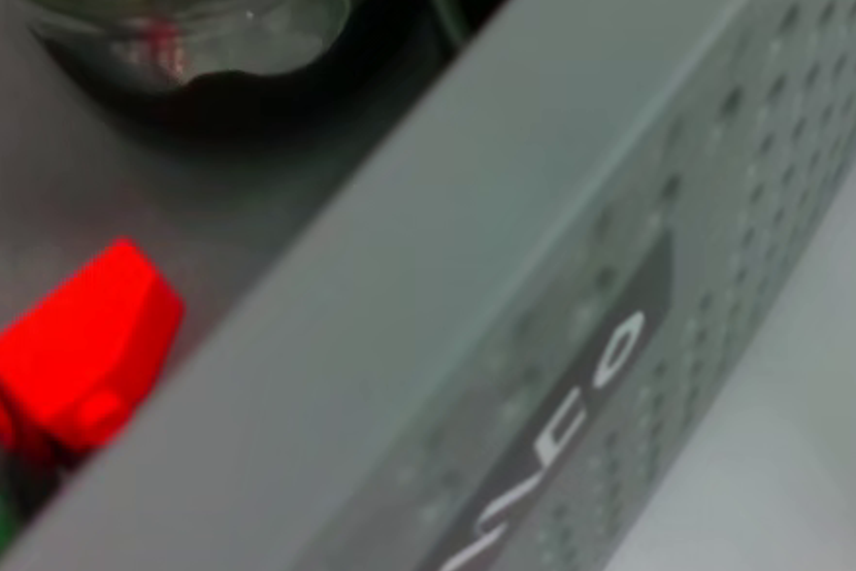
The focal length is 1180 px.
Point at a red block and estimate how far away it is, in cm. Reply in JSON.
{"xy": [82, 358], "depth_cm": 20.0}
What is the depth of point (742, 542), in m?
0.207
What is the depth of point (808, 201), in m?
0.177
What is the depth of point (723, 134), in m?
0.104
